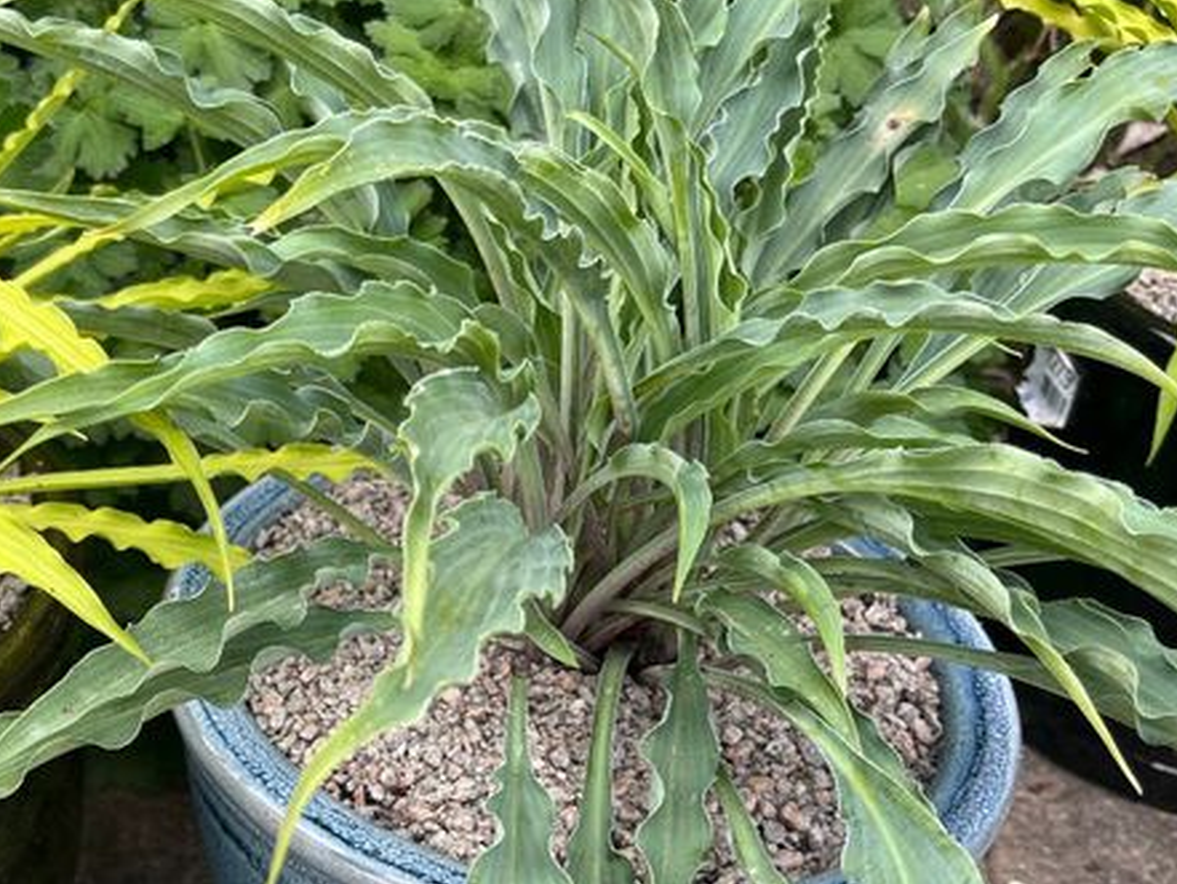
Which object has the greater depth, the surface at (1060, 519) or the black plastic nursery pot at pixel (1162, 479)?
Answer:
the black plastic nursery pot at pixel (1162, 479)
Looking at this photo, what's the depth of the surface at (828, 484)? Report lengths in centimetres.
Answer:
about 88cm
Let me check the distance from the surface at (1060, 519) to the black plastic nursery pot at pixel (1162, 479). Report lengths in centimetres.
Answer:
about 46cm
